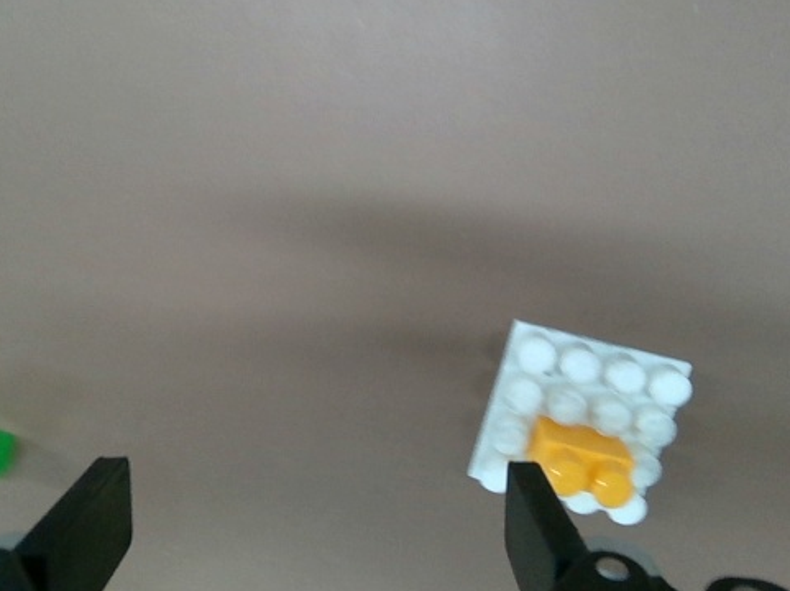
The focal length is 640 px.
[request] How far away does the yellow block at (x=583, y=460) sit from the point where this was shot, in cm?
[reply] 42.2
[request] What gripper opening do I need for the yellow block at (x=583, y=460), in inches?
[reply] 2.6
